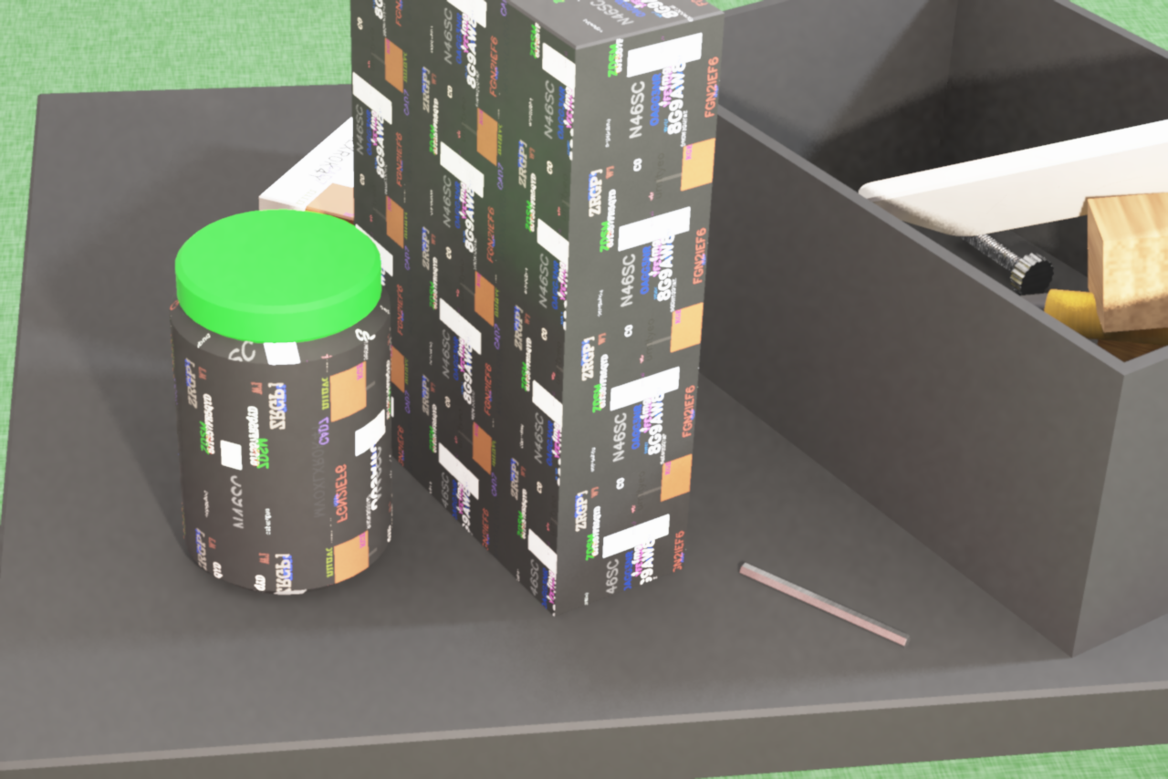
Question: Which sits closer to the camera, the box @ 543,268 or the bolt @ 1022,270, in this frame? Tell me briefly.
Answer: The box is closest.

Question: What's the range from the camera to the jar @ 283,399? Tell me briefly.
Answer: 83.7cm or so.

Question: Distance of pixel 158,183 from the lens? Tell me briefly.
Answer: The camera is 114.8cm from pixel 158,183.

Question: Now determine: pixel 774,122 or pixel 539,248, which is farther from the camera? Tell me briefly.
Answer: It would be pixel 774,122.

